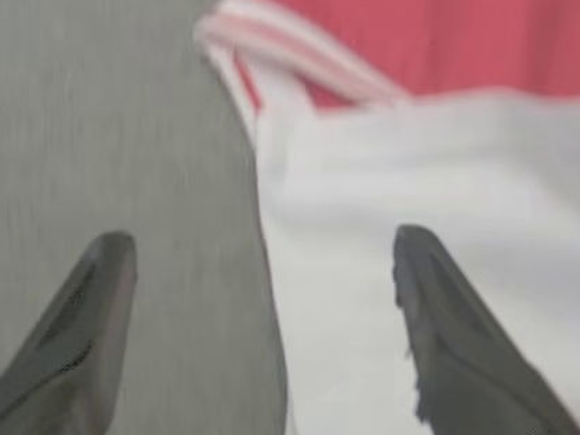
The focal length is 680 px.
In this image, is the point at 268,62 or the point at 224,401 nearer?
the point at 224,401

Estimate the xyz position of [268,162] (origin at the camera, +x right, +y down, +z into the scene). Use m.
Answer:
(-0.006, -0.016, 0.192)

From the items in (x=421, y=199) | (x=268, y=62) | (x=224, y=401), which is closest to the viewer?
(x=224, y=401)

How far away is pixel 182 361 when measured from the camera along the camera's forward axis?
0.167 metres

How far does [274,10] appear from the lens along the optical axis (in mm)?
219

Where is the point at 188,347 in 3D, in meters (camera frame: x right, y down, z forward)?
(-0.025, 0.032, 0.169)

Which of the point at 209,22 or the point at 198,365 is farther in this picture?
the point at 209,22

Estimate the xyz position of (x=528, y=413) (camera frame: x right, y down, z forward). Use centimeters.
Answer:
(2.4, 2.0, 7.1)

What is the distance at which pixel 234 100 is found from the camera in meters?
0.204

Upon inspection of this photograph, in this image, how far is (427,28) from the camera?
0.226m

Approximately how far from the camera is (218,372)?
16.7 cm

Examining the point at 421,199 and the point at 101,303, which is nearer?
the point at 101,303

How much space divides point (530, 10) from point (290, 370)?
6.00 inches

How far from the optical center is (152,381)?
0.164m

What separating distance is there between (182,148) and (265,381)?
0.070 meters

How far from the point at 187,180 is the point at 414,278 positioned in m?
0.108

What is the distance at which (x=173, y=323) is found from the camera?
0.559 feet

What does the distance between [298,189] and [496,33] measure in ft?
0.315

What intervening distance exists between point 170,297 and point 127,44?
85 mm

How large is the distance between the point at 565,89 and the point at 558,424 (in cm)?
17.8

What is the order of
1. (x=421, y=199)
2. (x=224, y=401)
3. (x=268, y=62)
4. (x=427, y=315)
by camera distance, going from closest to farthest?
1. (x=427, y=315)
2. (x=224, y=401)
3. (x=421, y=199)
4. (x=268, y=62)

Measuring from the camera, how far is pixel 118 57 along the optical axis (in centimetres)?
20.5

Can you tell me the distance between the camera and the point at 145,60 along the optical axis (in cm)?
20.6
